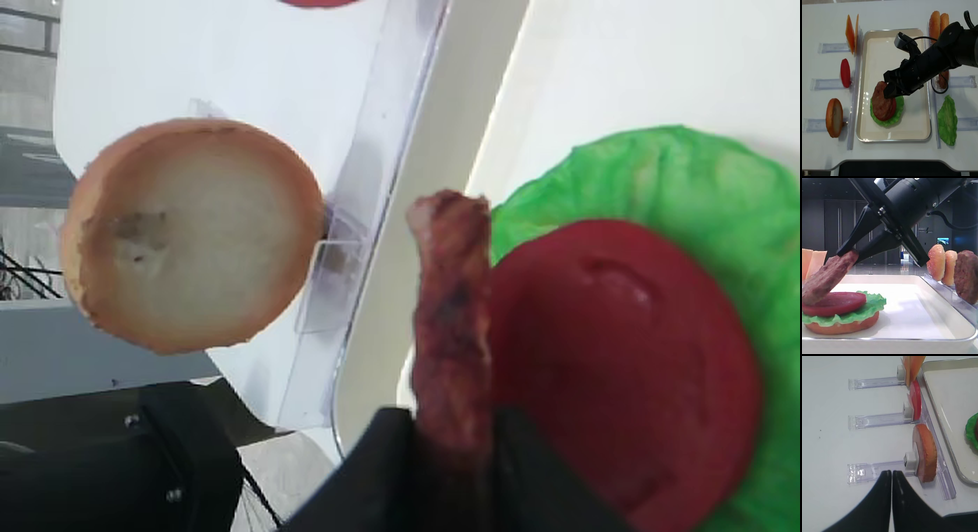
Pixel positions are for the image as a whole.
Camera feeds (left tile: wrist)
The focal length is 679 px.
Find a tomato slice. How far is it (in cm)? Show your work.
Location: (627, 378)
Edges: (510, 254), (747, 468)
Size in the image = sqrt((747 - 510)**2 + (468 - 254)**2) = 319 px
Real size ~ 7.5 cm
Depth = focal length * real size / size in the image = 679 * 7.5 / 319 = 16.0 cm
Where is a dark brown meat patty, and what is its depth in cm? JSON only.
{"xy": [451, 315], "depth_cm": 10.8}
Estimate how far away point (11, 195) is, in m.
1.04
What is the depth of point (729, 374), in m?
0.14
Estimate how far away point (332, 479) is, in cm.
9.1
